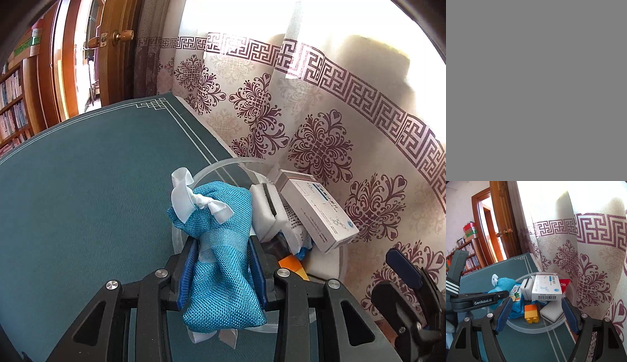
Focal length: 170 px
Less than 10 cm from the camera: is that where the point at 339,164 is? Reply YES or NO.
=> NO
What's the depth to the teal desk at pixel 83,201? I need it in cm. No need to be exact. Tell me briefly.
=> The estimated depth of the teal desk at pixel 83,201 from the camera is 18 cm.
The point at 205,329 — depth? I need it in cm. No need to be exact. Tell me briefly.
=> The point at 205,329 sits 6 cm from the camera.
